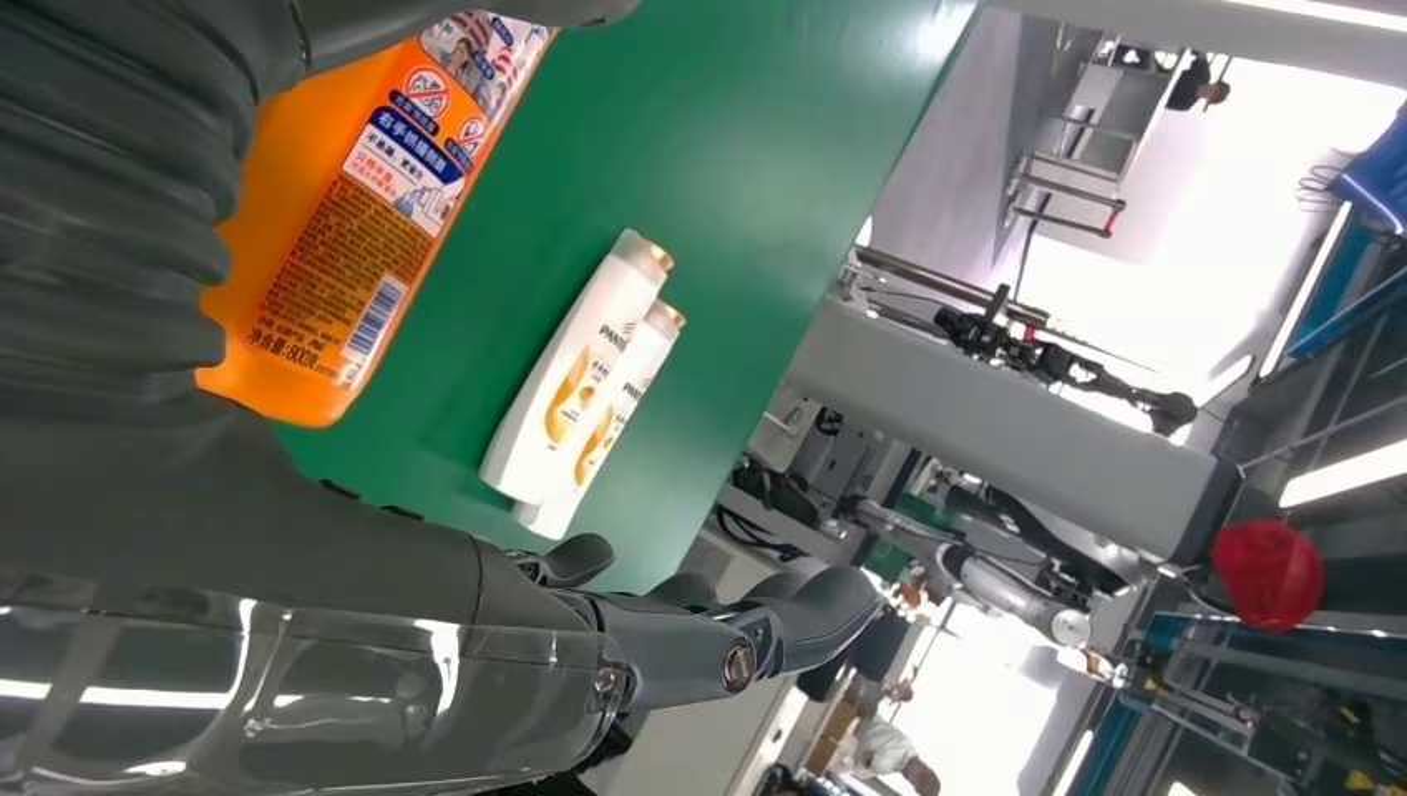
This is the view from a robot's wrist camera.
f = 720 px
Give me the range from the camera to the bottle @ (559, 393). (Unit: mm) 466 millimeters
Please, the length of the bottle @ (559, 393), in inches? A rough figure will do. 8 inches
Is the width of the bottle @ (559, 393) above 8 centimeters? no
